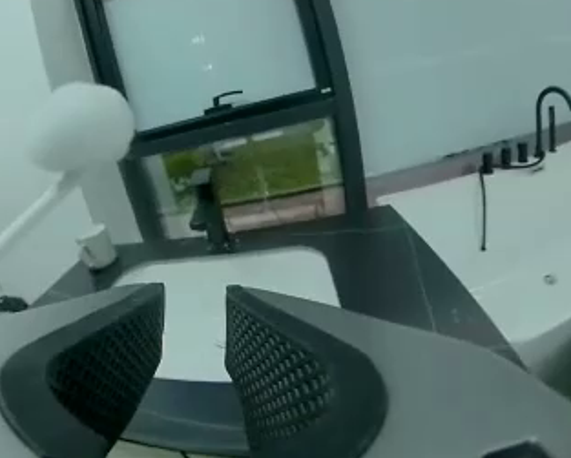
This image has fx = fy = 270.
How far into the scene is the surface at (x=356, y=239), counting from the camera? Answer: 66.7 cm
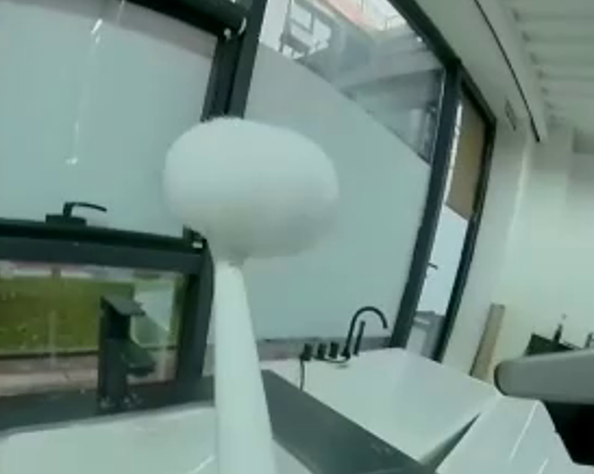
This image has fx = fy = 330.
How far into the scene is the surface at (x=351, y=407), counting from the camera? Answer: 133.2 cm
